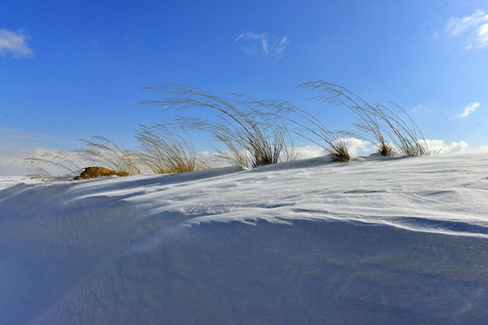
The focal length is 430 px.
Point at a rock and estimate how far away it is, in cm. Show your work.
Location: (98, 173)
Endpoints: (73, 179), (126, 172)
Size in pixels = √((126 − 73)² + (179 − 172)²) = 53 px
Real size ≈ 42.0 cm
Depth = focal length × real size ÷ size in pixels = 430 × 42.0 ÷ 53 = 340.8 cm
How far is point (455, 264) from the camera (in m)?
1.19
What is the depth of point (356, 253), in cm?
123.5
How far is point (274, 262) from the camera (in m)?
1.26
